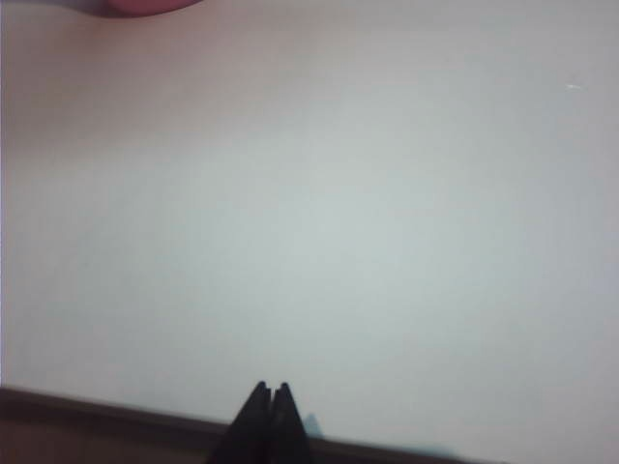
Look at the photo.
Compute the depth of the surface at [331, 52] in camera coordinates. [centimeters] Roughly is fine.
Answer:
Looks like 25 centimeters.
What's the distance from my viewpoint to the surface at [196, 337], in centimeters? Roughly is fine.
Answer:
Depth: 16 centimeters.
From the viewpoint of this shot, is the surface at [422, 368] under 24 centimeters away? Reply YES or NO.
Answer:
YES.
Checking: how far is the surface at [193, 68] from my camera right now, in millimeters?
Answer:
I'd say 257 millimeters.
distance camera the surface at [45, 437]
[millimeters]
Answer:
About 149 millimeters from the camera.
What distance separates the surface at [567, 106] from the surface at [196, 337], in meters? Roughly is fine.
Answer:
~0.20 meters
